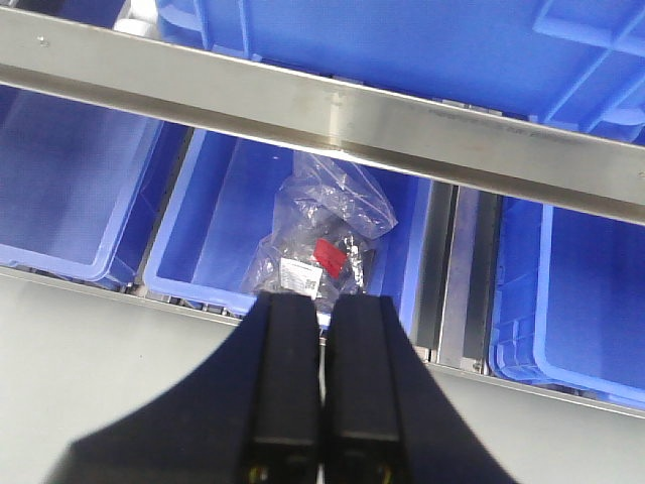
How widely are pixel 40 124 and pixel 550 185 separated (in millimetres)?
835

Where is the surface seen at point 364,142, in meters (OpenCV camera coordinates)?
(0.035, -0.051, 0.331)

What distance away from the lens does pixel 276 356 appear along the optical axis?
93 mm

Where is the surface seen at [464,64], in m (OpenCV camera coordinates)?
(0.091, -0.093, 0.299)

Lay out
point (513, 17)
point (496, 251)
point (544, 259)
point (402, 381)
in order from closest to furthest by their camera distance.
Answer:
point (402, 381)
point (513, 17)
point (544, 259)
point (496, 251)

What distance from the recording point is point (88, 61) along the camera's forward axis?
346 mm

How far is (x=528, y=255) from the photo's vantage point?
700mm

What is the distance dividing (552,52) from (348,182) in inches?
19.58

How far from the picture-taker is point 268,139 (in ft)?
1.171

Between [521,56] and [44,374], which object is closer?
[521,56]

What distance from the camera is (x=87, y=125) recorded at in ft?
2.807

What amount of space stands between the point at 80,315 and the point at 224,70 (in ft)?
2.235

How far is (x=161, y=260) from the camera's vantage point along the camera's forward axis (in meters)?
0.656

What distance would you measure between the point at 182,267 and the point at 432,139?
53.4 cm

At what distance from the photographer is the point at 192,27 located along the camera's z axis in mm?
312

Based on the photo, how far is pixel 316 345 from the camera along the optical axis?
98 millimetres

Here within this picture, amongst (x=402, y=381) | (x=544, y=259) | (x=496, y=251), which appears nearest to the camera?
(x=402, y=381)

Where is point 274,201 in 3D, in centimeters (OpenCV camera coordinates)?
(-6.2, -3.1, 83.3)

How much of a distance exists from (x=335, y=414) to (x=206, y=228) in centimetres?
74.2

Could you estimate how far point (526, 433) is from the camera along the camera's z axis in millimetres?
793

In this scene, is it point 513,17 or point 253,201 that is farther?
point 253,201

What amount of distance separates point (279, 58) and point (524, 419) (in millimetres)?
718

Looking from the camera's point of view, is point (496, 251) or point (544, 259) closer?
point (544, 259)
